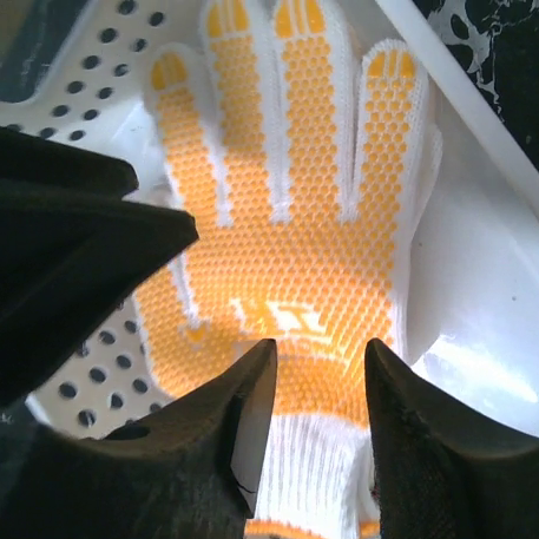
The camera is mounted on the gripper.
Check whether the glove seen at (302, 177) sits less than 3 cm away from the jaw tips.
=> no
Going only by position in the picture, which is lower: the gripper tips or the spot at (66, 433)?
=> the spot at (66, 433)
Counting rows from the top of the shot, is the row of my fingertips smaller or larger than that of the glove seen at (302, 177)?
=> larger
